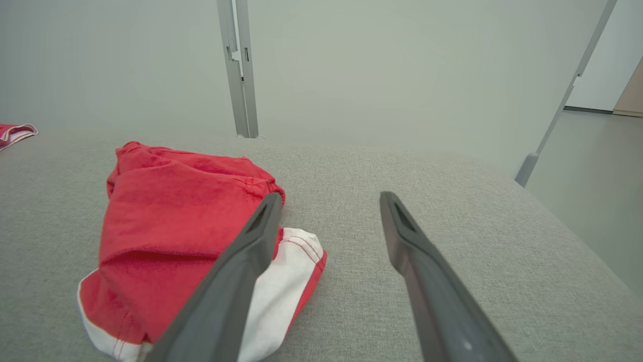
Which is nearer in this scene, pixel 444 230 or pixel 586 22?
pixel 444 230

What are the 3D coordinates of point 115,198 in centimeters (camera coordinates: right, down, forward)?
(-12.7, 1.2, 15.0)

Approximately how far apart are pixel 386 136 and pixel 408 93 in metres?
0.148

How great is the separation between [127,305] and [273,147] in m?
0.336

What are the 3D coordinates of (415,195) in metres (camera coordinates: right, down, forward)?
(0.127, 0.020, 0.333)

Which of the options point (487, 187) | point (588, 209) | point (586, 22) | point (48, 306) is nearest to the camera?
point (48, 306)

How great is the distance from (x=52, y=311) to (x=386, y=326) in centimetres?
26.1

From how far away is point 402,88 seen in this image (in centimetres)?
74.3

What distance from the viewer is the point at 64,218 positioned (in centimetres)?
25.8

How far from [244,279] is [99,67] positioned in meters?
1.008

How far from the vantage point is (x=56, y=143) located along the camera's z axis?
42.1 cm

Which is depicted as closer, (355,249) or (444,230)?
(355,249)

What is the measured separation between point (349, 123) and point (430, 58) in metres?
0.292

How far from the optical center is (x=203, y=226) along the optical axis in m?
0.160

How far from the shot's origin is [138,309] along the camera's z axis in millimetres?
126

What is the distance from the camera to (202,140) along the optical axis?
17.83 inches

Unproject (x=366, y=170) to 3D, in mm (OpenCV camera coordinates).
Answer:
(71, -14, 382)

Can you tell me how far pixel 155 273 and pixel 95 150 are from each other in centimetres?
39.3

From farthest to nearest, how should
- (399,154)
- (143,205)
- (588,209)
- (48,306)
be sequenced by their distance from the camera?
(588,209) → (399,154) → (48,306) → (143,205)

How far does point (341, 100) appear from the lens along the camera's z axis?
76.5 cm

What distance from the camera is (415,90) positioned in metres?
0.744

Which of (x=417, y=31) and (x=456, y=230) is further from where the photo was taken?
(x=417, y=31)

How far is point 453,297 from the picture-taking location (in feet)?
0.203
